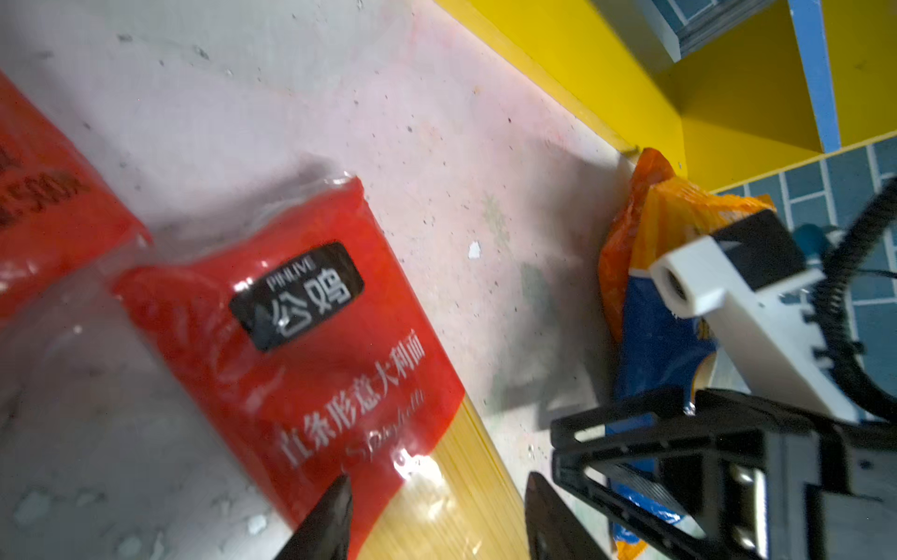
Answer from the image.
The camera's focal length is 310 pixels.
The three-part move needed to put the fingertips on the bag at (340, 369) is 3 cm left, 2 cm up and 3 cm forward.
